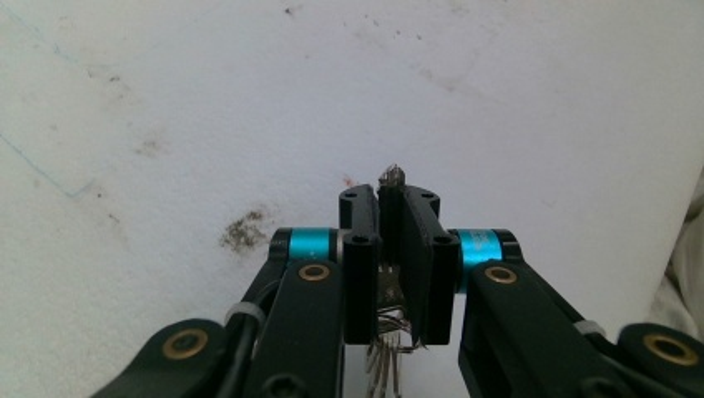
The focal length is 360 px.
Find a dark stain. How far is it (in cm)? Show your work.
Position in the image: (243, 237)
Edge pixels: (223, 246), (261, 225)
Size in pixels = sqrt((261 - 223)^2 + (246 - 225)^2) = 43 px
Real size ≈ 2.0 cm
Depth = focal length * real size / size in pixels = 360 * 2.0 / 43 = 16.7 cm
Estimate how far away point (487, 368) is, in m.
0.068
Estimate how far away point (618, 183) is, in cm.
19.4
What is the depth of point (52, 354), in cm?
14.4
